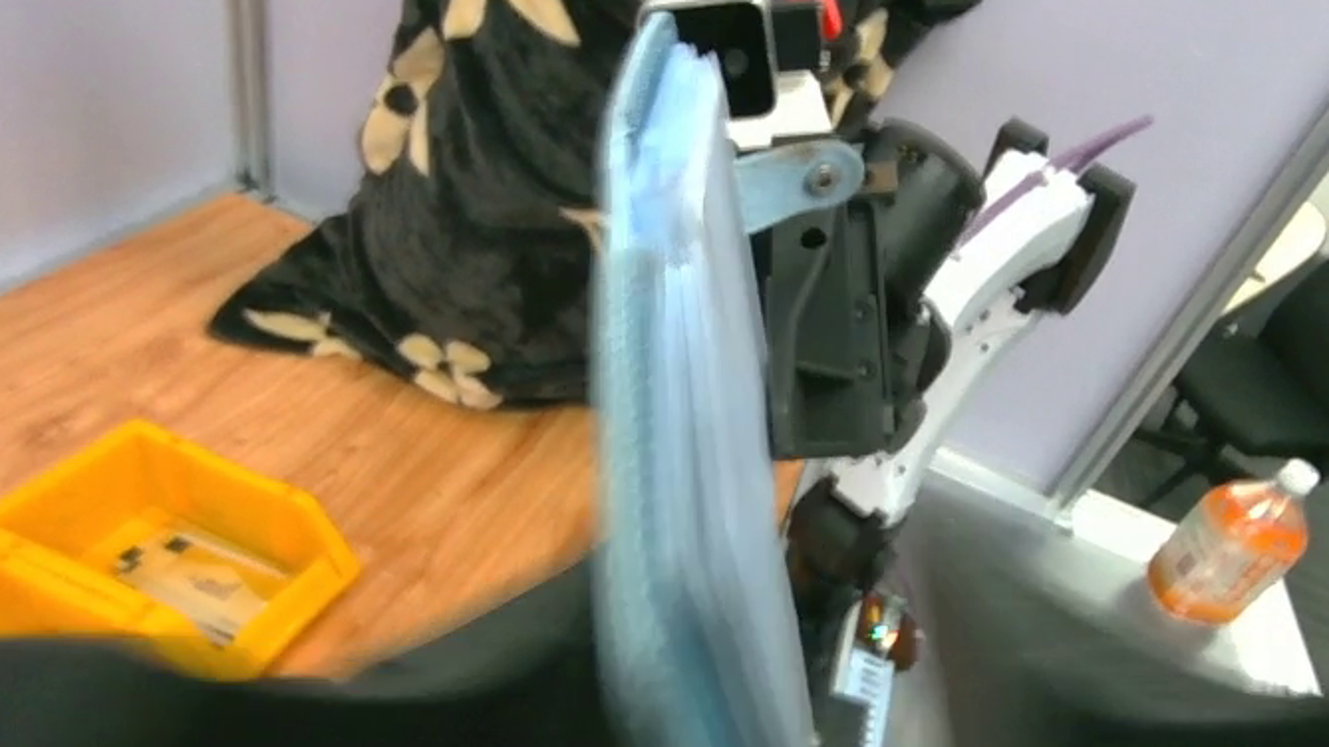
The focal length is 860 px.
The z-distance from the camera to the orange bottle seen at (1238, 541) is 84 centimetres.
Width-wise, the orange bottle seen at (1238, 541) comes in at 10 centimetres.
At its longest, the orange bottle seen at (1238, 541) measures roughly 20 centimetres.
